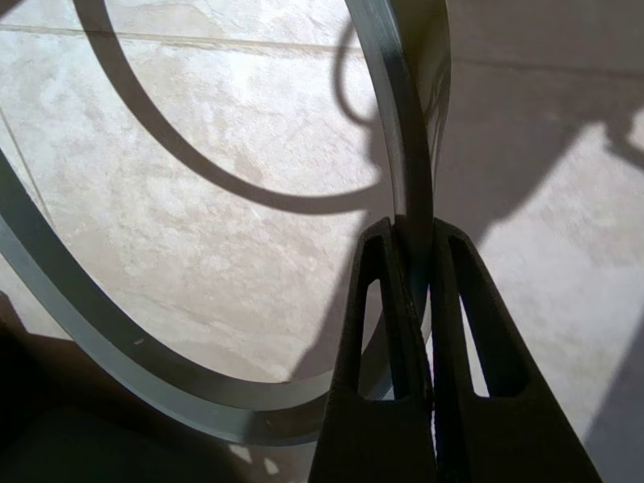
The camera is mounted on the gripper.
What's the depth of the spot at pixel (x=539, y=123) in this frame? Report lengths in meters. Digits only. 0.306
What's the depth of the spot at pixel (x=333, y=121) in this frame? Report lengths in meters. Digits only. 0.342
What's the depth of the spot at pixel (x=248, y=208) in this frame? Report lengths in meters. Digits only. 0.405
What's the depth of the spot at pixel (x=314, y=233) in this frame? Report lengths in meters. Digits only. 0.403
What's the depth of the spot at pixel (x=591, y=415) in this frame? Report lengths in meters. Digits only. 0.450
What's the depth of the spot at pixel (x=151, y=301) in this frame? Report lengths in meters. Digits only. 0.501
